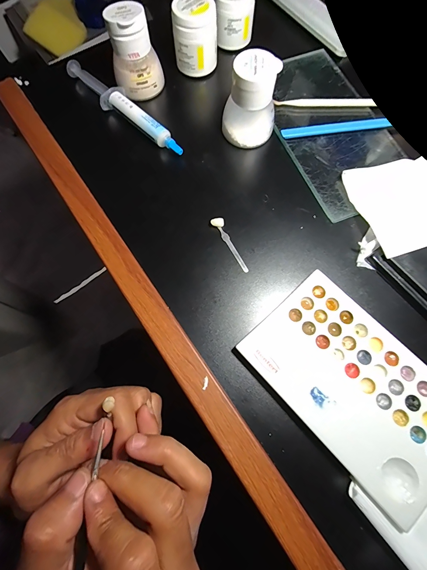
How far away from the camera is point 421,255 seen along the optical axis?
8.70 inches

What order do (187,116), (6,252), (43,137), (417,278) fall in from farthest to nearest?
(6,252) > (187,116) > (43,137) > (417,278)

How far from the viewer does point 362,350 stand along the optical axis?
204mm

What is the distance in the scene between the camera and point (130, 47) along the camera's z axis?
0.252m

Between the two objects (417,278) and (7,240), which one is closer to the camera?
(417,278)

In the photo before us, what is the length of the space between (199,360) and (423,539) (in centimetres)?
17.9

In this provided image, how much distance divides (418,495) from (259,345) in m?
0.133

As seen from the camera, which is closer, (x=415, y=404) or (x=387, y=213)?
(x=415, y=404)

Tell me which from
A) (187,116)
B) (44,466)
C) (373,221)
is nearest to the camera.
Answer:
(44,466)

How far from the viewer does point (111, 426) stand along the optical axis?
185mm

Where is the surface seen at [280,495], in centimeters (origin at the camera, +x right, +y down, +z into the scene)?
(4.4, 13.8, 18.0)

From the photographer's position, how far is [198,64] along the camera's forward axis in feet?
0.947

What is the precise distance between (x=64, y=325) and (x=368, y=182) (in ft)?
3.424

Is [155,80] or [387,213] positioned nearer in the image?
[387,213]

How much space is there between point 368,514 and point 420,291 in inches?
6.26

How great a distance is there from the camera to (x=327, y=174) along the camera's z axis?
26.1 centimetres

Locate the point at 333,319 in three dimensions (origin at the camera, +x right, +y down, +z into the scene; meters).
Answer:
(0.091, 0.026, 0.209)

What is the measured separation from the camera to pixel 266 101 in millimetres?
239

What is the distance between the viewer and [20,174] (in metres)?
1.278

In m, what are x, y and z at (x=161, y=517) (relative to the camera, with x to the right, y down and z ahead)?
(-0.027, 0.119, 0.141)

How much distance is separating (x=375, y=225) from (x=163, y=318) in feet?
0.643

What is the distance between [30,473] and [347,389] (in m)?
0.218

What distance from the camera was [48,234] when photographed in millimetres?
1184
